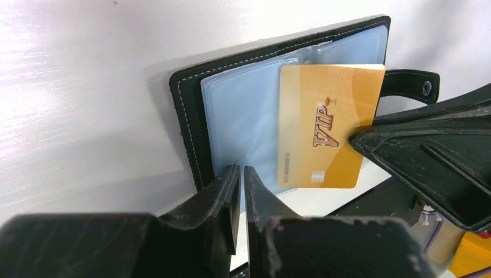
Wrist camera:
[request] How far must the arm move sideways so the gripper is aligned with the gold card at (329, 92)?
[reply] 1.9in to the right
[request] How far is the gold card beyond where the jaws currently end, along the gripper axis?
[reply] about 1.1in
